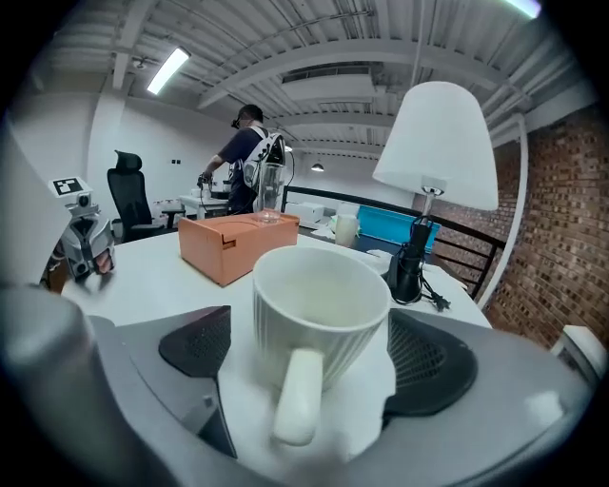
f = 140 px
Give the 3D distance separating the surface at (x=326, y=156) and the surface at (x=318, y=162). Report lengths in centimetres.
41.1
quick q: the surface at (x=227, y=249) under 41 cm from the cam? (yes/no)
Yes.
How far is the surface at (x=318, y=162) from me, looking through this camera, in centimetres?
537.2
